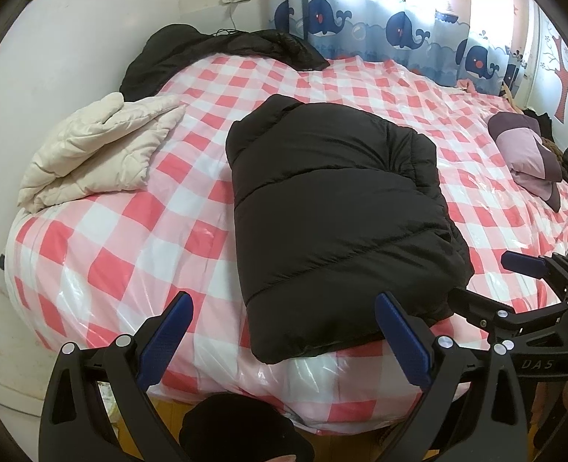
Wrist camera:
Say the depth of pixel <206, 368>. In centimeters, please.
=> 20.2 centimeters.
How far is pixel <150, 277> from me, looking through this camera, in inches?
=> 9.6 inches.
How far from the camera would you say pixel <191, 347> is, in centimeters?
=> 21.3 centimeters.
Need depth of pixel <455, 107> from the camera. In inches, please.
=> 24.3 inches.
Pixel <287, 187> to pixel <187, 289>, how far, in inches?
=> 6.9 inches.
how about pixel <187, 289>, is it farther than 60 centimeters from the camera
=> No.
